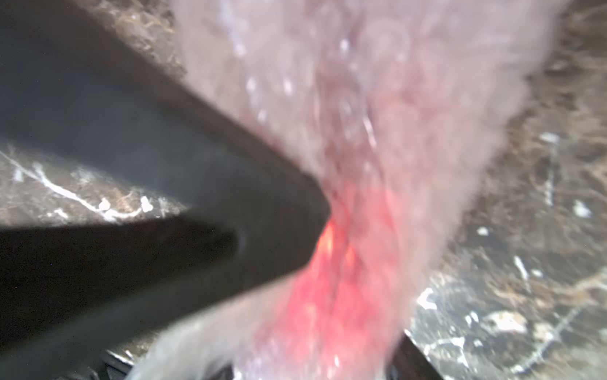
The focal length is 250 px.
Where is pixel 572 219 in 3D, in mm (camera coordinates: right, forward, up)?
(95, 85, -10)

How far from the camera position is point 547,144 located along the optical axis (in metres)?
0.080

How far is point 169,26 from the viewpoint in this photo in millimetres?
110

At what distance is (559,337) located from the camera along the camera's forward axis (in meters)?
0.100

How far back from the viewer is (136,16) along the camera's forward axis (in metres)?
0.113

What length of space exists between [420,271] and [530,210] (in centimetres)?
4.6

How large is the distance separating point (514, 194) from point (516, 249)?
0.022m

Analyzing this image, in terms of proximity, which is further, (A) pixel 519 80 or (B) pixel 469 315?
(B) pixel 469 315

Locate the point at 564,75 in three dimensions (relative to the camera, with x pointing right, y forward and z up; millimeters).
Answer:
(79, 74, 32)

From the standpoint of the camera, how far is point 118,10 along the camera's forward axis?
0.115 metres

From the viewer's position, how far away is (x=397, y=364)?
0.258ft

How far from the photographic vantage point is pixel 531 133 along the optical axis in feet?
0.266

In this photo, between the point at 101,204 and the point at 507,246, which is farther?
the point at 101,204

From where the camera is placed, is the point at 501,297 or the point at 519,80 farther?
the point at 501,297

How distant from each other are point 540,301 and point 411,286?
1.93 inches

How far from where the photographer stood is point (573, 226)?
0.281 feet

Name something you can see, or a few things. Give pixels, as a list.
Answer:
- bubble wrap sheet (394,93)

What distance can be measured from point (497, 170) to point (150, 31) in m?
0.153
